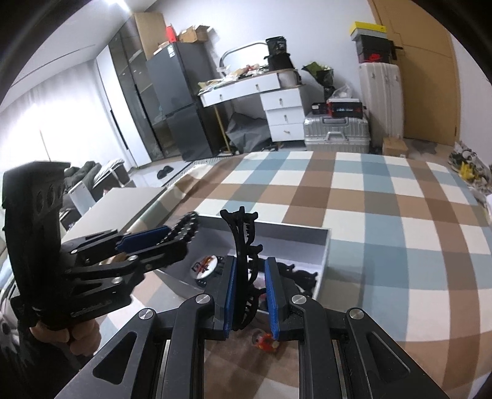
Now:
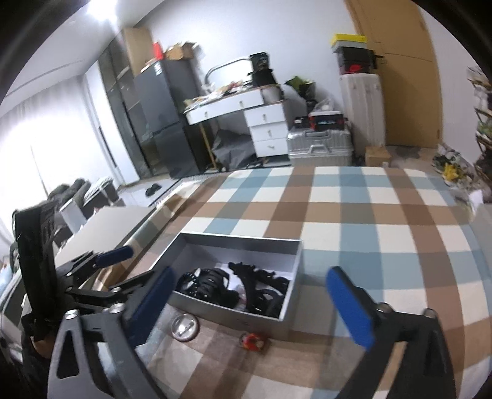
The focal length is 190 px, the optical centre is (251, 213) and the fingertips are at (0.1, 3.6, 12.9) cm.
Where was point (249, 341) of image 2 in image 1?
[263, 341]
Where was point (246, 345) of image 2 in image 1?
[260, 345]
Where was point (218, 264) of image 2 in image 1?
[231, 251]
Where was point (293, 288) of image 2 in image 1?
[321, 282]
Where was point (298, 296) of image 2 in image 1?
[322, 291]
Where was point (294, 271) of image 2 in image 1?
[323, 263]
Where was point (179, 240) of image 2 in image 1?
[191, 223]
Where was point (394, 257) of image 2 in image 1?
[419, 253]
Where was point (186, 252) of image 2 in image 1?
[198, 237]
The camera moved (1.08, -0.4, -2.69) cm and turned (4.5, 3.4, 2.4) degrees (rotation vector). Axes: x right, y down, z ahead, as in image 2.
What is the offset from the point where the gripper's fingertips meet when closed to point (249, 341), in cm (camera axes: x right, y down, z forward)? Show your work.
Same point in image 1: (263, 341)
Lens distortion: too large to triangulate
Depth ≈ 15.9 cm
Right of the camera ≈ -0.2 cm
Down from the camera ≈ 13.0 cm
Offset = (right, down, depth) - fingertips = (-0.2, 13.0, 15.9) - (0.1, 3.6, 12.9) = (-0.3, 9.4, 3.0) cm
Would closing now pinch that exact spot? no
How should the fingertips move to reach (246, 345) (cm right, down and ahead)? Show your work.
Same point in image 1: (260, 345)
Lens distortion: significant, but it mostly cancels in the depth
With the camera's turn undone = (260, 345) rotated by (-4.5, -3.4, -2.4) degrees = (255, 368)
Shift in y = 368 - 345 = 23 px
Pixels from centre = 368 - 213 = 155 px
Depth = (focal length * move down - pixels from centre * move ahead) / shift = (190 * (-0.4) - 155 * (-2.69)) / 23 = (-76 - (-416.95)) / 23 = 340.95 / 23 = 14.8 cm
Right of the camera ≈ -0.5 cm
Down from the camera ≈ 12.5 cm
Offset = (right, down, depth) - fingertips = (-0.5, 12.5, 14.8) - (0.1, 3.6, 12.9) = (-0.6, 8.9, 1.9) cm
Would closing now pinch that exact spot? no
